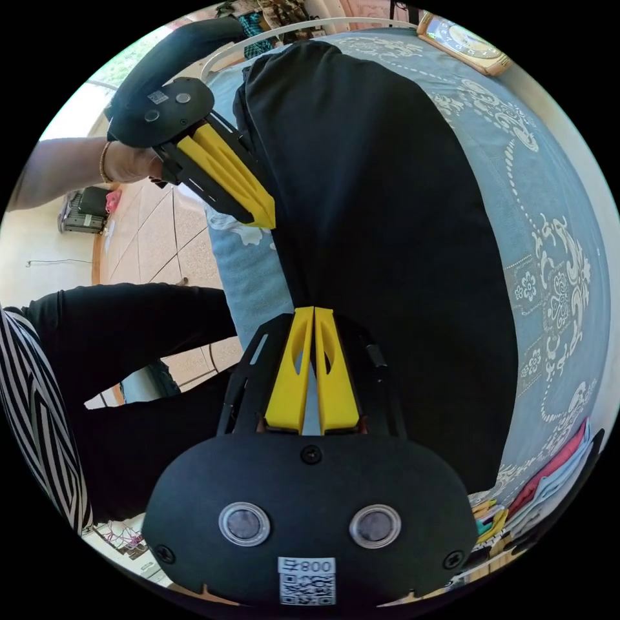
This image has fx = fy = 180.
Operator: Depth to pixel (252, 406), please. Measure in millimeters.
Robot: roughly 64 mm
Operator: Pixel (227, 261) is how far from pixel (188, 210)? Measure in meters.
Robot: roughly 1.057 m
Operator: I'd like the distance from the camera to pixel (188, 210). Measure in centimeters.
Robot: roughly 83.9 cm
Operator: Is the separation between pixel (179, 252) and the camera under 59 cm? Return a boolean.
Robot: false
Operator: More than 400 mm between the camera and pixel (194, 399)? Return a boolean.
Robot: false
